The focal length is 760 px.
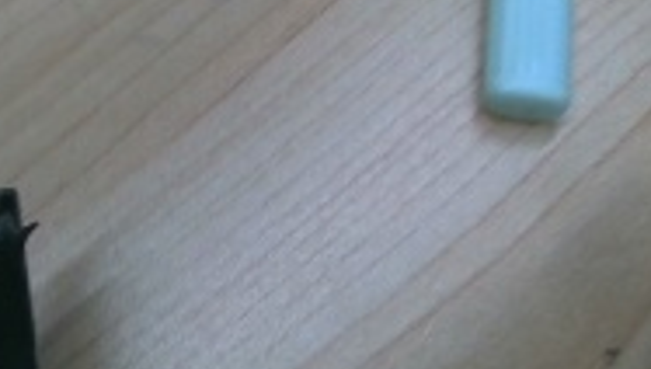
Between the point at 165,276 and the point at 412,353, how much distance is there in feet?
0.12

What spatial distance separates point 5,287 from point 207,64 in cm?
5.2

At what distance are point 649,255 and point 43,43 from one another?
96mm

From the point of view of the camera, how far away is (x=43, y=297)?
10.3cm

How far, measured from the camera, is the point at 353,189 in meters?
0.11

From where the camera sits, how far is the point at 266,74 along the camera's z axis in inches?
4.61

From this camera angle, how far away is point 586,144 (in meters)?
0.11

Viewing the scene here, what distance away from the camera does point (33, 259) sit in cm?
10.5

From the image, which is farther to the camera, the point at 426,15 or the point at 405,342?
the point at 426,15

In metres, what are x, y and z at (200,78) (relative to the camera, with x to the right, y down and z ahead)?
(-0.020, -0.017, 0.117)

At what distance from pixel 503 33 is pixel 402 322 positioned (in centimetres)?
4.6

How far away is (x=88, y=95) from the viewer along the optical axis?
11.5 cm

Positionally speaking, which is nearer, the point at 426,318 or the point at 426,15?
the point at 426,318

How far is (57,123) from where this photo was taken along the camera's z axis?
0.372 feet

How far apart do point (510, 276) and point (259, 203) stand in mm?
36

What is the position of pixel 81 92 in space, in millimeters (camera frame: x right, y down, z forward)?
(-38, -14, 116)

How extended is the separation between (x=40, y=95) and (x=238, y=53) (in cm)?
3.1

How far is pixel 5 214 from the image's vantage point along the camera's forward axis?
0.260ft

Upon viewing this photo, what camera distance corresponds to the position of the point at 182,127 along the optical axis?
4.46 inches

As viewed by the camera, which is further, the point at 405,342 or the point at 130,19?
the point at 130,19

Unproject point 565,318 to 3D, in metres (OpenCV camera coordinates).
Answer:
(0.032, 0.018, 0.102)
